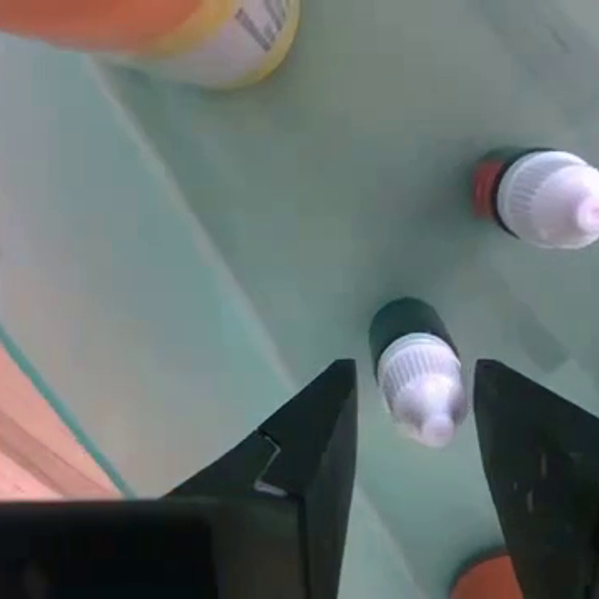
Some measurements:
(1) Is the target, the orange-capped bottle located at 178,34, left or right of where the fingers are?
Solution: left
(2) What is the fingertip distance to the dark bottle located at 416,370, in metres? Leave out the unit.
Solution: 0.009
